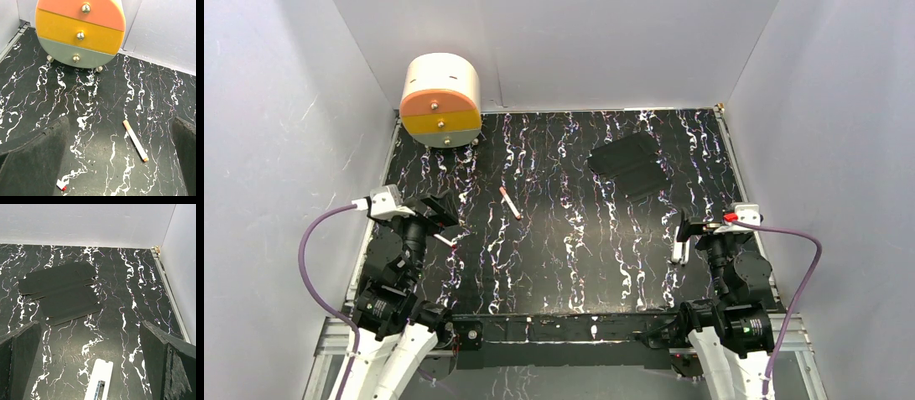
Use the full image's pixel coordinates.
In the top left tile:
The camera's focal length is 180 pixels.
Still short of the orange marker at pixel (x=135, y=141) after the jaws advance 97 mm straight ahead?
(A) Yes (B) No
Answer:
A
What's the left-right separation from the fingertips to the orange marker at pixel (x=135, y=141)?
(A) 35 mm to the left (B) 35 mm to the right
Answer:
B
